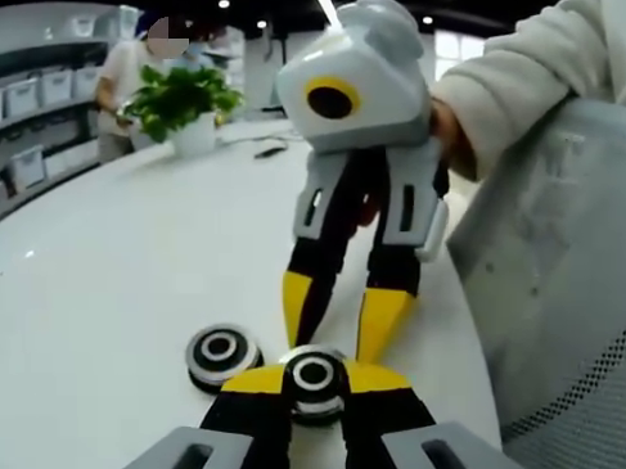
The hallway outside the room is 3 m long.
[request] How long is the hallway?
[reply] The hallway is 3 m long.
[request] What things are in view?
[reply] There are two grippers with yellow tips, two round black and silver wheel-like parts, a white table, a potted plant, shelves with bins, a grey chair and some people.
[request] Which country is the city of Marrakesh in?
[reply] Marrakesh is in Morocco.
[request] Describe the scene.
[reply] Two grippers with yellow tips meet over a white table, where one of two round black and silver parts sits between the lower gripper's jaws. A person in a light fuzzy sleeve holds the upper gripper. Behind them are a green potted plant, people and shelves of bins.
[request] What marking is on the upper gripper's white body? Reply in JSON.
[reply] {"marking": "dark circle with a yellow ring"}
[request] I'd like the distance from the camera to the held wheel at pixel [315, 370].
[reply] 12 cm
